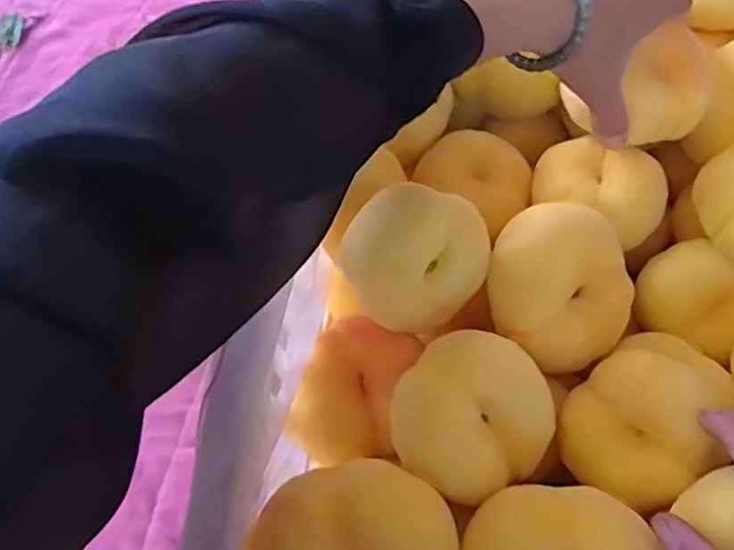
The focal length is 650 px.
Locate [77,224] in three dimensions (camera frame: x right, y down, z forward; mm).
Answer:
(-82, -14, 190)

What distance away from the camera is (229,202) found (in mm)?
235

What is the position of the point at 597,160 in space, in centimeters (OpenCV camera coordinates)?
(14.3, -7.1, 39.0)

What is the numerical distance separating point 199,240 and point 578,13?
0.652ft

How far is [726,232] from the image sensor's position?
33.8 cm

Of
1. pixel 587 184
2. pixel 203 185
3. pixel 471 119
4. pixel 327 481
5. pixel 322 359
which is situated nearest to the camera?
pixel 203 185

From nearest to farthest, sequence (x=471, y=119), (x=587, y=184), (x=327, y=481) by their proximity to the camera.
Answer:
(x=327, y=481) → (x=587, y=184) → (x=471, y=119)

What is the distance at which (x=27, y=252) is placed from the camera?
0.180 meters

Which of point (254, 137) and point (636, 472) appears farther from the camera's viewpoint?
point (636, 472)

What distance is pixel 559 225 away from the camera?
0.328 meters

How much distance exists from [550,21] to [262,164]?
0.500 feet

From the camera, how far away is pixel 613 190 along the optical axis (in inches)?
14.98

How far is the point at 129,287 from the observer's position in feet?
0.713

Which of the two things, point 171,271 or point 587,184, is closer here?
point 171,271

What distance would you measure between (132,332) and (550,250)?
203 mm

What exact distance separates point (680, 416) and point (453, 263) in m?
0.130

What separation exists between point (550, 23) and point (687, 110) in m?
0.128

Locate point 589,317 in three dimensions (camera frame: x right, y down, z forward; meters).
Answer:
(0.120, 0.023, 0.340)

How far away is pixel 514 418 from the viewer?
0.303 meters

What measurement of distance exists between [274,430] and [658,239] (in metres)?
0.272

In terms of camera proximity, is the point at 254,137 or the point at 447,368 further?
the point at 447,368

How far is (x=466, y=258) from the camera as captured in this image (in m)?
0.334

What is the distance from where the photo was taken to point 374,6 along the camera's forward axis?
238 mm
